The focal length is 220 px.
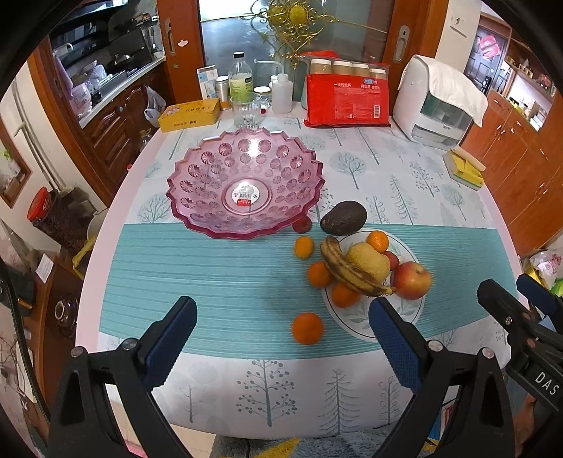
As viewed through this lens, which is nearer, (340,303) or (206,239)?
(340,303)

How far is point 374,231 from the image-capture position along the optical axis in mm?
354

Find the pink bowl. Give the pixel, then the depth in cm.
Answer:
(246, 183), 43.4 cm

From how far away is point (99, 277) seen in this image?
317 millimetres

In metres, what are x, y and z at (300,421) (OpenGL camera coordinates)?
(0.029, -0.258, -0.226)

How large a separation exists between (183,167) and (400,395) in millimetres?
561

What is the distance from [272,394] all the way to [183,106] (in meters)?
0.77

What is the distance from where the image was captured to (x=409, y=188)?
0.45m

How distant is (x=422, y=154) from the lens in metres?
0.54

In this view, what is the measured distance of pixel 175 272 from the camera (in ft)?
1.09

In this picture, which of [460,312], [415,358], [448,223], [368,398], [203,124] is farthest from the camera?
[203,124]

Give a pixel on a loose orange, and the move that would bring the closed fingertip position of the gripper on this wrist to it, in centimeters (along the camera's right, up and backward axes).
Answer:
(307, 328), offset (3.6, -8.2, -13.6)

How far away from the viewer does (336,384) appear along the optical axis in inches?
10.04

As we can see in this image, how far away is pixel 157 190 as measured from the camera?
1.401 ft

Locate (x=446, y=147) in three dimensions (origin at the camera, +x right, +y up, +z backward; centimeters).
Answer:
(60.3, 33.3, -56.0)

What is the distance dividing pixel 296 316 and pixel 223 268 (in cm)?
13.8

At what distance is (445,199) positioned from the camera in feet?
1.46

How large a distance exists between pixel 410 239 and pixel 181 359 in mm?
465

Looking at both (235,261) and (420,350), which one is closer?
(420,350)
